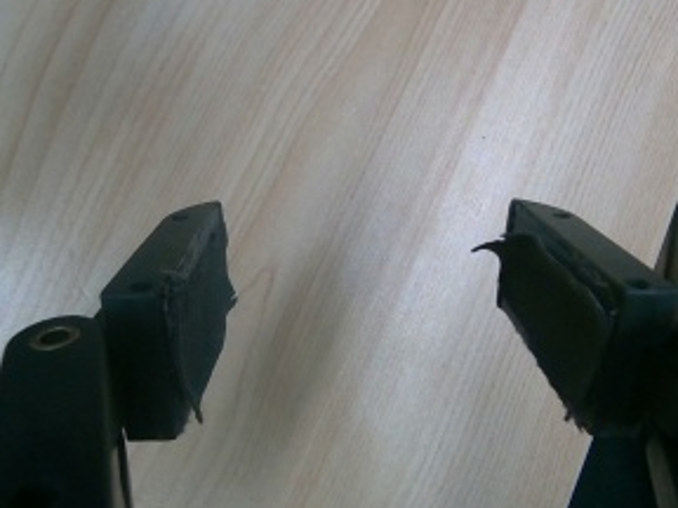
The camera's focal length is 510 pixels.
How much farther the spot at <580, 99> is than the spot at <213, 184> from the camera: 0.025 metres.
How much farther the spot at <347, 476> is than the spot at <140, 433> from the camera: 0.086 metres.
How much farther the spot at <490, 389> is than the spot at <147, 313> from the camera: 0.101 metres.
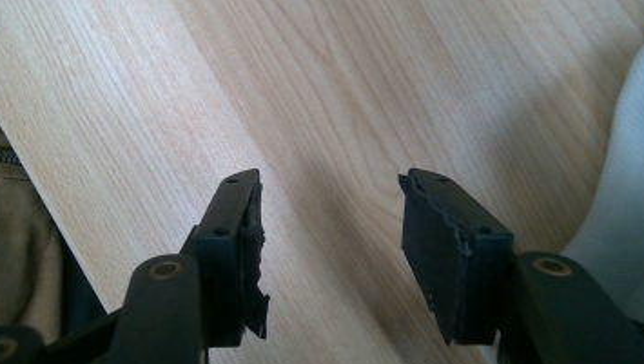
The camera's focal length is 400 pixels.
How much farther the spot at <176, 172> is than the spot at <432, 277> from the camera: 0.059 metres.
